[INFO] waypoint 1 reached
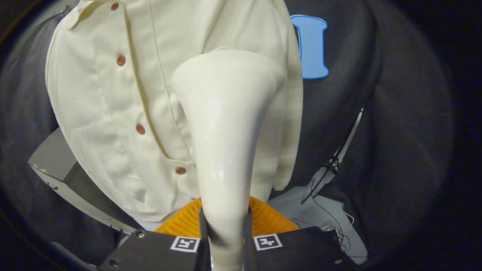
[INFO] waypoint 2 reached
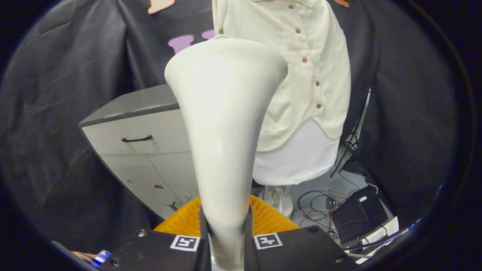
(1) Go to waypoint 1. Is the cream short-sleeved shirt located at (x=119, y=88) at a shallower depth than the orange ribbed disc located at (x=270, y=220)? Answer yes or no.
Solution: no
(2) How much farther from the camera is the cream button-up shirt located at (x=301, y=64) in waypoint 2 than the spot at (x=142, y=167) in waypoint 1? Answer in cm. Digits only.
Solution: 15.1
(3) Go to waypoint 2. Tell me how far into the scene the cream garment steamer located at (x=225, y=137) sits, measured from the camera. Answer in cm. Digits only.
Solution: 9.1
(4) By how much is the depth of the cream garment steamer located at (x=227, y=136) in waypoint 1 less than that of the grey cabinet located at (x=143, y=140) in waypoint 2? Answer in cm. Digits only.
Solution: 29.4
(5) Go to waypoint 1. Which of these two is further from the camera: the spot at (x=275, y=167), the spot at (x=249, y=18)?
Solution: spot at (x=275, y=167)
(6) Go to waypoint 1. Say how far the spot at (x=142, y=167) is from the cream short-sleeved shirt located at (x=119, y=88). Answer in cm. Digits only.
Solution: 13.8
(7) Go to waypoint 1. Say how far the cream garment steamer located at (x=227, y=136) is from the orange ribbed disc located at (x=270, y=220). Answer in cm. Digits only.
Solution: 7.3
